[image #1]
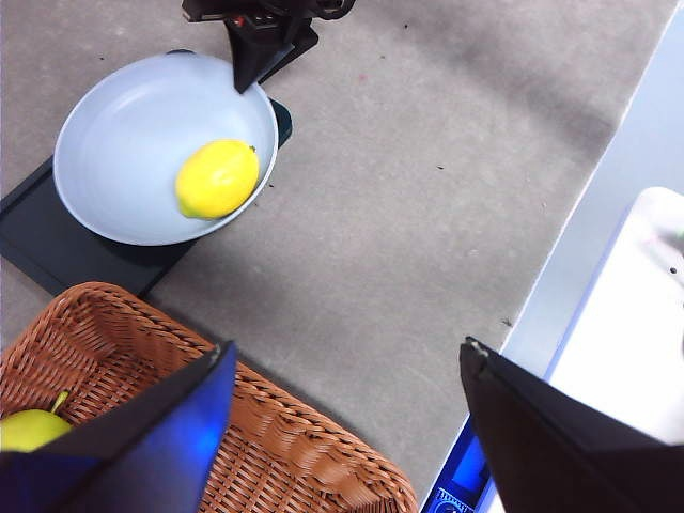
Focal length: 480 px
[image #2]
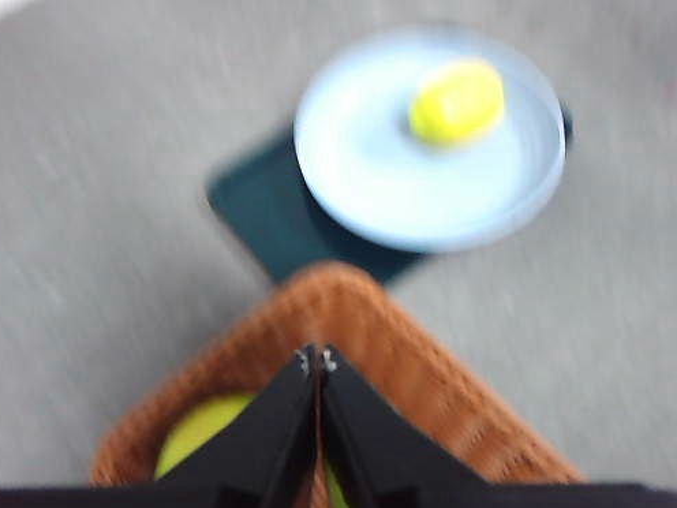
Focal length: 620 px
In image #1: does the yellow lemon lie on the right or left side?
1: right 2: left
2
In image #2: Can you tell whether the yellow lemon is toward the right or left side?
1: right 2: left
1
